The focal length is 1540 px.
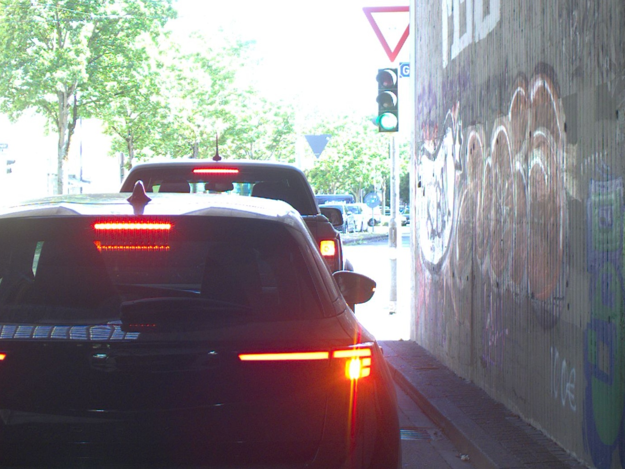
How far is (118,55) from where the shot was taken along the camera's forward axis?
198 ft

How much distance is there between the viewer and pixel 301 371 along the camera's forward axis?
470 cm

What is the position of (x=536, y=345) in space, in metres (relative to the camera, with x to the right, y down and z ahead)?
(1.43, 0.70, 9.92)

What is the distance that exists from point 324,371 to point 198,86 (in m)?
62.4

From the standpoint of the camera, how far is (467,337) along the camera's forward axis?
1282 cm

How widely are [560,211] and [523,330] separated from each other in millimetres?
1490

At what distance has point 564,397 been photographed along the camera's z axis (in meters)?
9.04

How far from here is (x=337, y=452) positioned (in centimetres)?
462

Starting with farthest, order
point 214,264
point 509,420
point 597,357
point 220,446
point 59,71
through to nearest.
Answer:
1. point 59,71
2. point 509,420
3. point 597,357
4. point 214,264
5. point 220,446

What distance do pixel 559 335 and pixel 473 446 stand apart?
0.89 meters

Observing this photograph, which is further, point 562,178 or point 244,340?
point 562,178

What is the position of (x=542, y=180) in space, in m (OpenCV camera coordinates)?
(1.43, -0.34, 9.64)

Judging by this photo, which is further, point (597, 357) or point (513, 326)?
point (513, 326)

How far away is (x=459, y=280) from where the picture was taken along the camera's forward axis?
44.1ft

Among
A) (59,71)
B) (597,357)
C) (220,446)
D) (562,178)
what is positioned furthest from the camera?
(59,71)

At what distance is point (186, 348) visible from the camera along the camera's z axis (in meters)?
4.58

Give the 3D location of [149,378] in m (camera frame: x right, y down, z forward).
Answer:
(-0.48, 0.42, 4.53)

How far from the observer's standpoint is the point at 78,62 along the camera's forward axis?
5407 centimetres

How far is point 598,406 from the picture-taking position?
8.21 meters

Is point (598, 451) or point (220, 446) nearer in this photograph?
point (220, 446)

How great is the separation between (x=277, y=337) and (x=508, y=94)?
658 cm

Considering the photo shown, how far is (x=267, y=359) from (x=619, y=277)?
3537 millimetres

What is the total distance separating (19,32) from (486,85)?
45.4 metres
